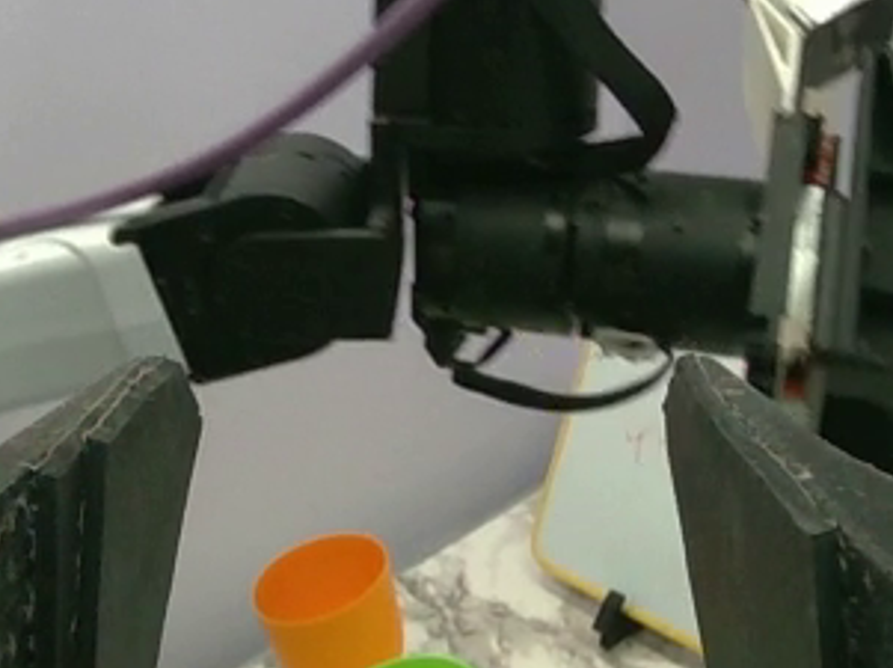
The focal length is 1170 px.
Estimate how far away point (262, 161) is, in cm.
37.0
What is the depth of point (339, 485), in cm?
96.6
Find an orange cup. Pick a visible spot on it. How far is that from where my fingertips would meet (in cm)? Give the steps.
Where the fingertips would meet: pixel (423, 387), depth ~ 14.9 cm
Orange cup: pixel (324, 595), depth ~ 71.3 cm
Ahead = object depth - fingertip depth = 71.3 - 14.9 = 56.4 cm
Right of the fingertips ~ -8.3 cm
Down from the fingertips ~ 20.2 cm
Straight-line distance = sqrt(ahead**2 + right**2 + down**2) = sqrt(56.4**2 + (-8.3)**2 + 20.2**2) = 60.5 cm
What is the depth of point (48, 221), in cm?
38.0
